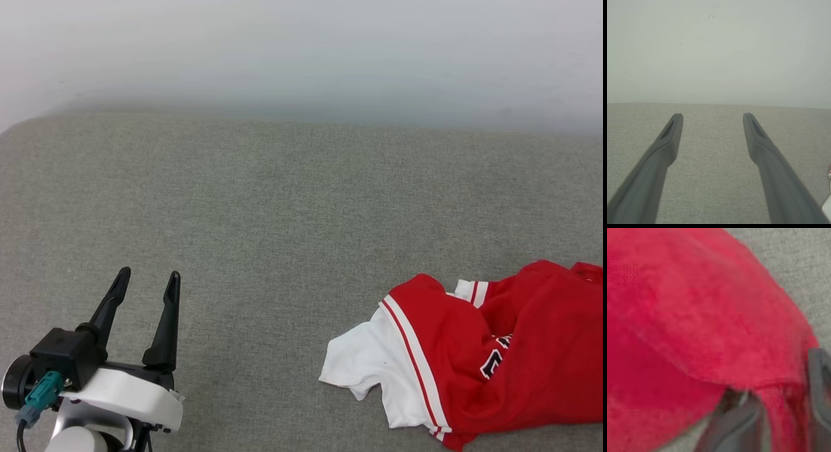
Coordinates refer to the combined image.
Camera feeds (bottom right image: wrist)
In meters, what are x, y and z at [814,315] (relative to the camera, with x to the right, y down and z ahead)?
(0.034, -0.009, 0.127)

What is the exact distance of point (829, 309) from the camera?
12.8 cm

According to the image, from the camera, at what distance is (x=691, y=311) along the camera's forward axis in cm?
10.5

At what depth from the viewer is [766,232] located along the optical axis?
0.14 meters

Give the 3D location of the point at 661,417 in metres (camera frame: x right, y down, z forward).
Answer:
(-0.017, 0.024, 0.117)

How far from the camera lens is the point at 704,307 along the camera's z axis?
10.5 centimetres

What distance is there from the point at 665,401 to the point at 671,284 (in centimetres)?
3.6

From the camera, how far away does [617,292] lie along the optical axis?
11.3cm

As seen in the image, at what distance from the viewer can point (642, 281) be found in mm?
108

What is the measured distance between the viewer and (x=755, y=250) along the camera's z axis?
5.47 inches

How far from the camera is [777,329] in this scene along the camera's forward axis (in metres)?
0.10

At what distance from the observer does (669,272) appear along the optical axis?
10.8cm

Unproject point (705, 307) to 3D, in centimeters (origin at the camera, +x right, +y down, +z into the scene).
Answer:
(-0.3, -0.9, 10.5)
